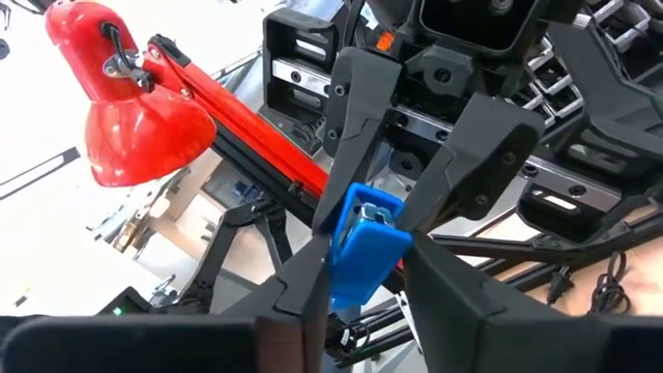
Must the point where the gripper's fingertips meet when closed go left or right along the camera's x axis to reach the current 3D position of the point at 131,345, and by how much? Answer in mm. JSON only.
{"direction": "left", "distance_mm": 32}

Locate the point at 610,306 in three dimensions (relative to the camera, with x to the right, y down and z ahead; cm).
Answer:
(31.8, 13.4, 38.0)

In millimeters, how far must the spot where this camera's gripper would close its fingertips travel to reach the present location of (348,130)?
46

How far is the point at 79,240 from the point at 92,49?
3881mm

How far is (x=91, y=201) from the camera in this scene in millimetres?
3403

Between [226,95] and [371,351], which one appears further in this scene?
[371,351]

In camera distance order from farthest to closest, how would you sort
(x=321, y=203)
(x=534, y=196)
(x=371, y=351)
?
1. (x=371, y=351)
2. (x=534, y=196)
3. (x=321, y=203)

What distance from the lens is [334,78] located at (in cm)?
14.9

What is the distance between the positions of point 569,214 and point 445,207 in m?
0.073

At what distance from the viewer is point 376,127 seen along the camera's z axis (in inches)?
5.08

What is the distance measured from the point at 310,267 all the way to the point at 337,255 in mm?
23

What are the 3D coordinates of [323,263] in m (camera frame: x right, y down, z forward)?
(-0.002, 0.018, 0.081)

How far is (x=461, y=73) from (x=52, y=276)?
4124 millimetres

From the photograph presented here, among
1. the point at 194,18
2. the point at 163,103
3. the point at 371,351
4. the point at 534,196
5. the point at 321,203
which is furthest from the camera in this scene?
the point at 194,18

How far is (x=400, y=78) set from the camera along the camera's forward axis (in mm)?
143

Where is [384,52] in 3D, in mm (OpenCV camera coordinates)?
(22, -59, 144)

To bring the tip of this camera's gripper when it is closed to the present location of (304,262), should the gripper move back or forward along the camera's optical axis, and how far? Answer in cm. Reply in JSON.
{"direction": "back", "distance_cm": 2.8}

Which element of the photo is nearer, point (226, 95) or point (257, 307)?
point (257, 307)

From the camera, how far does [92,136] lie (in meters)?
0.279

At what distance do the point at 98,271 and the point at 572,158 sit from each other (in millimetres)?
4138

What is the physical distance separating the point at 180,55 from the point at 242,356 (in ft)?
0.791

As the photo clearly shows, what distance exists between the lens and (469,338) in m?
0.063

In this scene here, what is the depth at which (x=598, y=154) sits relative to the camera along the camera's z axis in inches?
5.50

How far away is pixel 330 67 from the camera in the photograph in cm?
17.7

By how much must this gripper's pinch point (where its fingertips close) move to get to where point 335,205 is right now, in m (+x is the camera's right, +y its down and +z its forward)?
(-0.010, -0.013, 0.002)

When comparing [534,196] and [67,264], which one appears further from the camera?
[67,264]

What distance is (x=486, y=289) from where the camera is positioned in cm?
6.7
